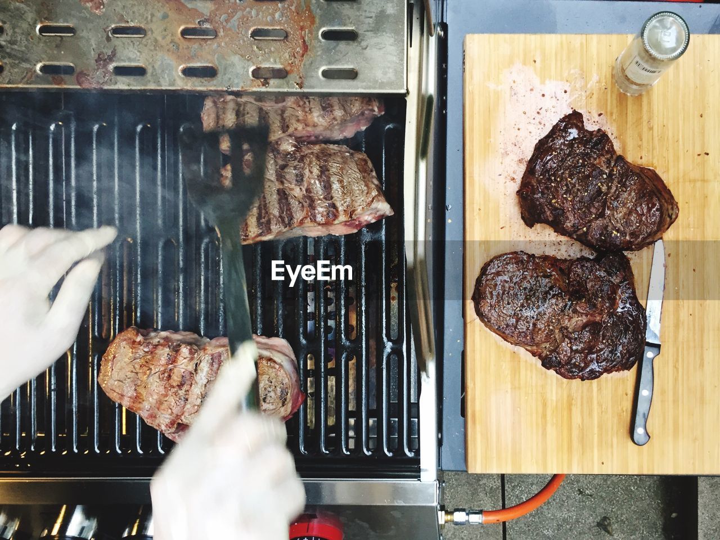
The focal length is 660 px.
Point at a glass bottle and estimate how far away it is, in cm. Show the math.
Location: (651, 53)
Endpoints: (620, 89), (681, 17)
Size in pixels = √((681 - 620)² + (89 - 17)²) = 94 px
Actual size ≈ 9.2 cm
Distance from the camera = focal length × actual size / size in pixels = 660 × 9.2 / 94 = 64.6 cm
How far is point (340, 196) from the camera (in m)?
0.688
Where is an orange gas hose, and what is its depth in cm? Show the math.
Location: (526, 504)
Endpoints: (483, 522), (565, 478)
Size in pixels = √((565 - 483)² + (522 - 478)²) = 93 px
Actual size ≈ 10.5 cm
Distance from the camera = focal length × actual size / size in pixels = 660 × 10.5 / 93 = 74.5 cm
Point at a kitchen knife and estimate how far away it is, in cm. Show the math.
Location: (649, 346)
Endpoints: (638, 444), (661, 239)
Size in pixels = √((661 - 638)² + (444 - 239)²) = 206 px
Actual size ≈ 22.1 cm
Distance from the camera = focal length × actual size / size in pixels = 660 × 22.1 / 206 = 70.8 cm
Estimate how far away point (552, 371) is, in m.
0.719
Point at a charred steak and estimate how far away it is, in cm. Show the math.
Location: (189, 376)
Endpoints: (98, 374), (298, 378)
Size in pixels = √((298 - 98)² + (378 - 374)²) = 200 px
Actual size ≈ 20.8 cm
Distance from the camera = focal length × actual size / size in pixels = 660 × 20.8 / 200 = 68.6 cm
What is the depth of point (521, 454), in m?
0.725
